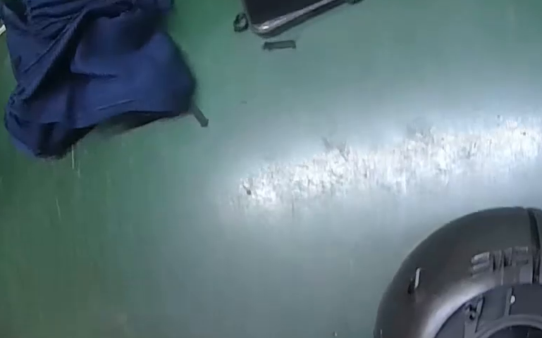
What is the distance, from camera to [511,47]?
0.738ft

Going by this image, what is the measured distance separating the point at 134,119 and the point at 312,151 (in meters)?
0.156

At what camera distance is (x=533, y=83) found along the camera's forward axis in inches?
8.60

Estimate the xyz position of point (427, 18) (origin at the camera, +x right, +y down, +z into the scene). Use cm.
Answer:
(9.2, -9.7, 24.9)

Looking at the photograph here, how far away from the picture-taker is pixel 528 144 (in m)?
0.217

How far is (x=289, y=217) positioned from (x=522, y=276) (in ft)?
0.531

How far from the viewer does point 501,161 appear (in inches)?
8.81

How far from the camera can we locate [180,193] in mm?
317

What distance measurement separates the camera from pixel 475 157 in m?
0.230

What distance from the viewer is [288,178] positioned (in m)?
0.279

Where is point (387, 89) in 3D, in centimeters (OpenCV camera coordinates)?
(6.9, -5.0, 25.6)

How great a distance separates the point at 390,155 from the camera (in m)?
0.252

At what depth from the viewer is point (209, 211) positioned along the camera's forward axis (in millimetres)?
305

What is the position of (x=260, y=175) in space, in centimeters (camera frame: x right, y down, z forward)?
(-0.7, 0.4, 28.9)
